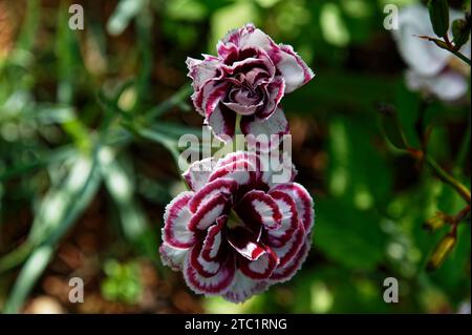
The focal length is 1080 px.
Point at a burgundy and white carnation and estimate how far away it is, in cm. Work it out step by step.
Position in the image: (236, 228)
Opposite edges: (159, 248), (313, 208)
Apparent size = √((313 - 159)² + (248 - 208)²) = 159 px
Real size ≈ 4.6 cm
Distance = focal length × real size / apparent size = 1080 × 4.6 / 159 = 31.2 cm
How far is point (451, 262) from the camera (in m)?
0.38
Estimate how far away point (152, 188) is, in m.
0.48
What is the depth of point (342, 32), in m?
0.44
